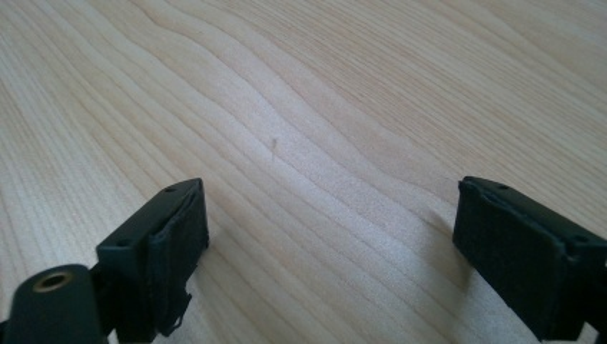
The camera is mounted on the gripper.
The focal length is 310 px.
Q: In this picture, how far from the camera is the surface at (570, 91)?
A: Close to 13.9 centimeters.
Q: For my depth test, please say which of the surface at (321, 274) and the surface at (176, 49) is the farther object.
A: The surface at (176, 49) is deeper.
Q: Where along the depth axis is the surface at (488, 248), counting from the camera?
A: About 7.7 centimeters from the camera.
